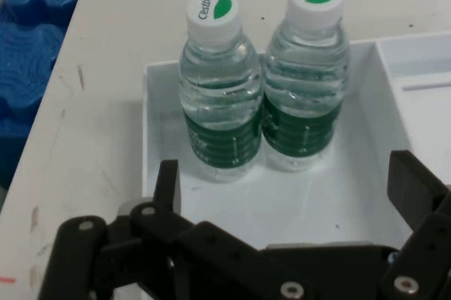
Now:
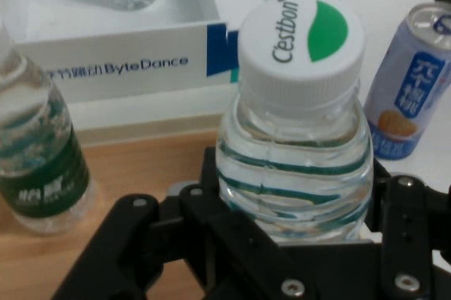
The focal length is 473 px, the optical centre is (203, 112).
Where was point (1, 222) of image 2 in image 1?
out of view
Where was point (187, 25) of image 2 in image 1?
hidden
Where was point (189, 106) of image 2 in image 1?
out of view
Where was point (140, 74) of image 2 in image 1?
out of view
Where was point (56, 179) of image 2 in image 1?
out of view
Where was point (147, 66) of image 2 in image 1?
out of view
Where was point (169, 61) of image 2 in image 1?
out of view
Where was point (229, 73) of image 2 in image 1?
out of view
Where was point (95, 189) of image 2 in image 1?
out of view
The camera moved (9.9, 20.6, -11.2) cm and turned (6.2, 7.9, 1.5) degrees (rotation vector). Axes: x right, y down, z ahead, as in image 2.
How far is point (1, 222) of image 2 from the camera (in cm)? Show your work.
Same point in image 1: out of view, so can't triangulate
Estimated depth ≈ 36.2 cm
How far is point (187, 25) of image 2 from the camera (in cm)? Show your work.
Same point in image 1: hidden, so can't triangulate
Estimated depth ≈ 39.6 cm
